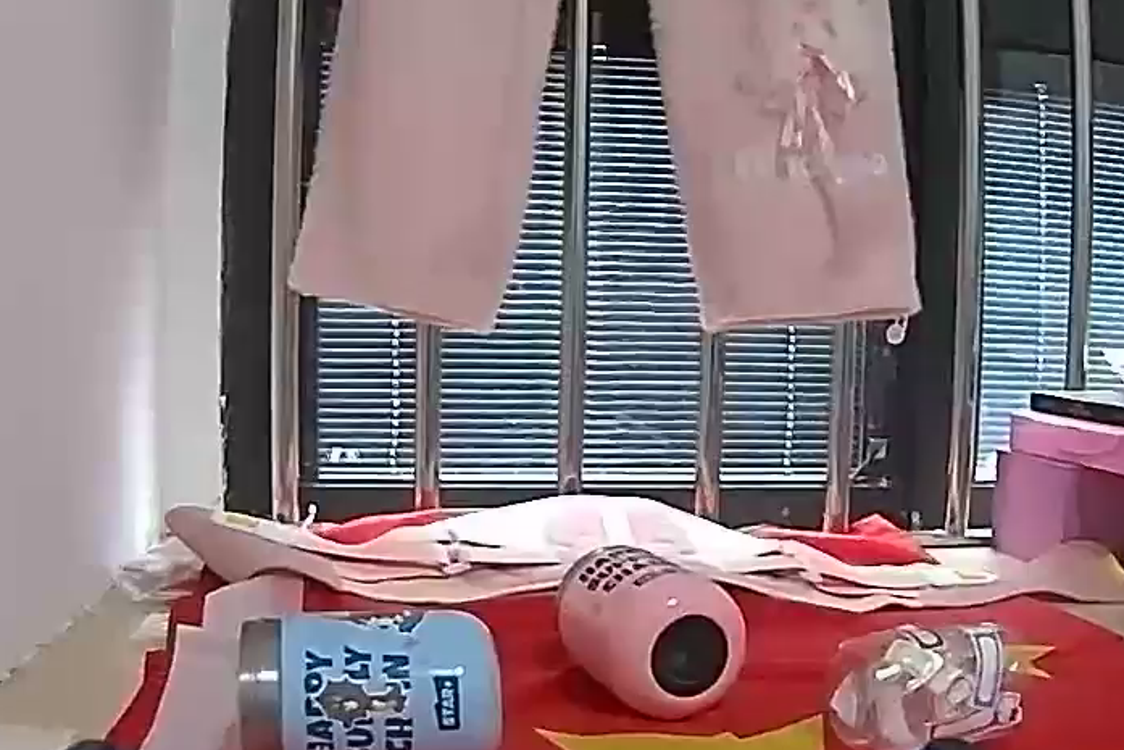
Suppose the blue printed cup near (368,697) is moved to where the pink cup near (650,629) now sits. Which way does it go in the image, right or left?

right

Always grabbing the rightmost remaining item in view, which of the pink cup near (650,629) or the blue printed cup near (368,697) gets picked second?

the blue printed cup

